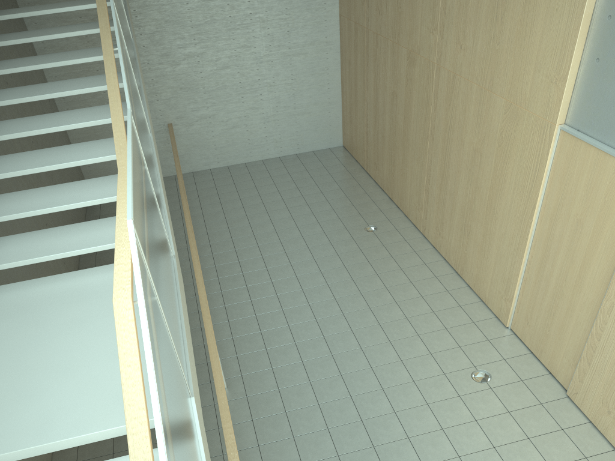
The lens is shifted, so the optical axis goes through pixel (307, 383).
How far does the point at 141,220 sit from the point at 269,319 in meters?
3.55

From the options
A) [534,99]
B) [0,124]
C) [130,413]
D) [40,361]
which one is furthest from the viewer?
[0,124]

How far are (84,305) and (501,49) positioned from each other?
4150 millimetres

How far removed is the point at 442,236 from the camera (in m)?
6.43

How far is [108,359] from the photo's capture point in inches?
122

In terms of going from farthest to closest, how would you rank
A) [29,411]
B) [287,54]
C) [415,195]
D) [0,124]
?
[287,54] > [415,195] > [0,124] > [29,411]

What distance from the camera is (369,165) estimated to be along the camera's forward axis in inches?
334

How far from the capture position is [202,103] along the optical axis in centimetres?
857

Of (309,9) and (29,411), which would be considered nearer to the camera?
(29,411)

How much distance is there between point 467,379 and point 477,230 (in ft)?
5.84

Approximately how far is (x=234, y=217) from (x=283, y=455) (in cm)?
471

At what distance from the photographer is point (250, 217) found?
307 inches

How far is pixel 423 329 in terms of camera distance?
5553mm

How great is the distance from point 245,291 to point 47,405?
379 centimetres

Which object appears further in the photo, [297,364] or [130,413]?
[297,364]

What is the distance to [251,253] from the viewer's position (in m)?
7.02

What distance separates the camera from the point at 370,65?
7.45m

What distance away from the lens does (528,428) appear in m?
4.47

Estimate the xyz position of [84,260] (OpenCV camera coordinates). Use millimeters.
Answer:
(-3156, -1745, 7237)

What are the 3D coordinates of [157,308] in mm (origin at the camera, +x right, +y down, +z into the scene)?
(-647, -321, 2205)

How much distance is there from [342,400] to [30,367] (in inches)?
107

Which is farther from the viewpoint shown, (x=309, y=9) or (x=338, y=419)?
(x=309, y=9)

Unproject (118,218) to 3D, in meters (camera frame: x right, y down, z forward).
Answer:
(-1.00, -0.87, 2.70)
